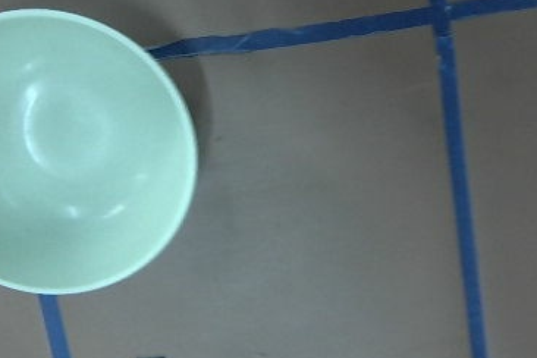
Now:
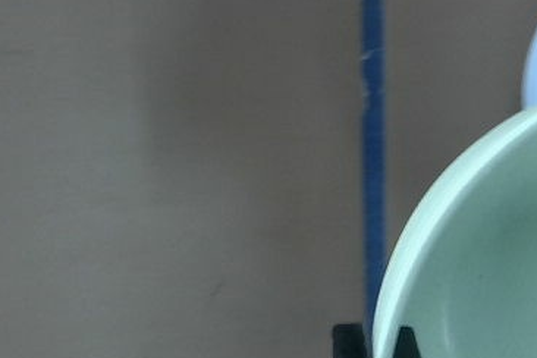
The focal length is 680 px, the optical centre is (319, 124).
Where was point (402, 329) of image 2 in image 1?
on the gripper
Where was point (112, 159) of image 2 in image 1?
out of view
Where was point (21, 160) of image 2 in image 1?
out of view
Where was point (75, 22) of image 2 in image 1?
out of view
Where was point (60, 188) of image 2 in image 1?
out of view
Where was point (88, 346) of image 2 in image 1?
out of view
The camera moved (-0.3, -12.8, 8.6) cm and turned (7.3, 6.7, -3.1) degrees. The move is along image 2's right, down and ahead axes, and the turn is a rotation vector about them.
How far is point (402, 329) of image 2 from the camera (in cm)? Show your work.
Same point in image 1: it moves with the camera, so can't triangulate
Estimated depth ≈ 15.4 cm
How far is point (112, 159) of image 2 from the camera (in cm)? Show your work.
Same point in image 1: out of view, so can't triangulate
Estimated depth ≈ 27.5 cm
